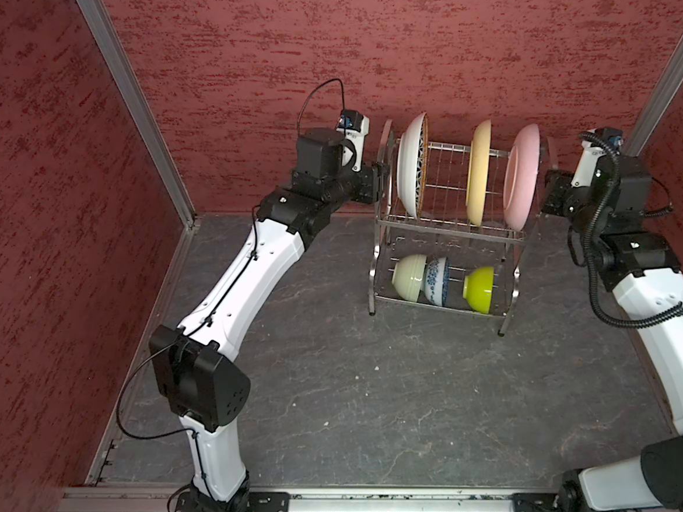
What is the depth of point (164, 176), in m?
1.127
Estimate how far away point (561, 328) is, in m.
1.004
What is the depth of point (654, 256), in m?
0.515
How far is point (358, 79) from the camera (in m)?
0.932
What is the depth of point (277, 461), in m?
0.816
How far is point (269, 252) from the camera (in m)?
0.534
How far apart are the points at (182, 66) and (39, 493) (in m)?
0.860
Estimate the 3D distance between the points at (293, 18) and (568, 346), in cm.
92.6
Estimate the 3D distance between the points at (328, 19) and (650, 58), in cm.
69.2
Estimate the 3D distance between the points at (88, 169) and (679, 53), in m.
1.230
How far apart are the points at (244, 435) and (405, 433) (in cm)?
32.4
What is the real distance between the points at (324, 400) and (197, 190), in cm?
70.2
